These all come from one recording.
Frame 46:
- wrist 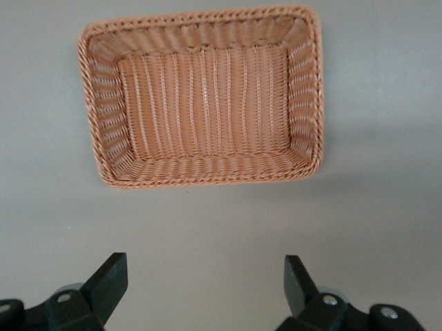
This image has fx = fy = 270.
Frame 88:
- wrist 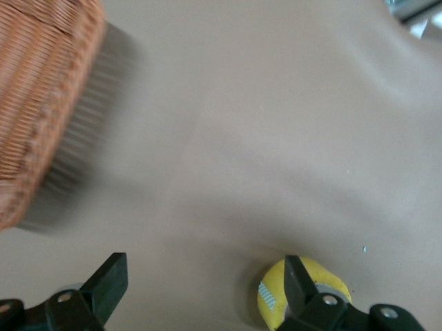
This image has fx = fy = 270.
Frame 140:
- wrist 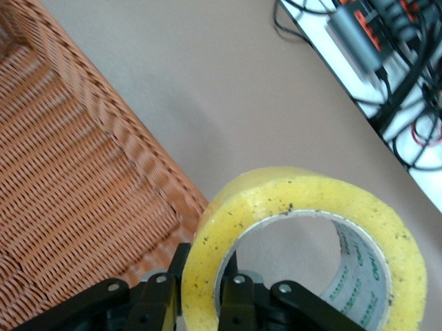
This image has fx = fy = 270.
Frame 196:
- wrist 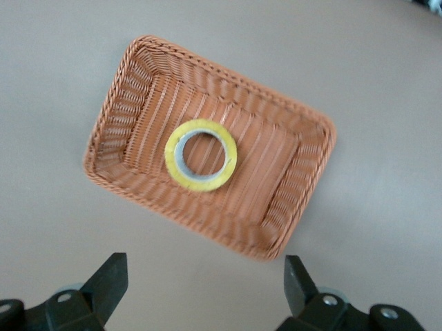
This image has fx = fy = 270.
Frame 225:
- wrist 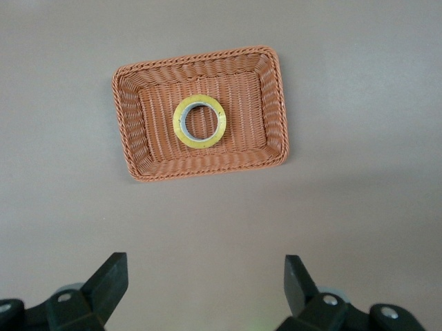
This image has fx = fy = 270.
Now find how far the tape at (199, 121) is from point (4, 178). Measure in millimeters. 498 mm.
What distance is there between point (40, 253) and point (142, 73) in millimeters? 521 mm.
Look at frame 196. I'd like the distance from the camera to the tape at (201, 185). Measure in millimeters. 423 mm.
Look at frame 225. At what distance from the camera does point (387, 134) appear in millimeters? 608 mm.
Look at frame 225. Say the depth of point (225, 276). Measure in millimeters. 667 mm.
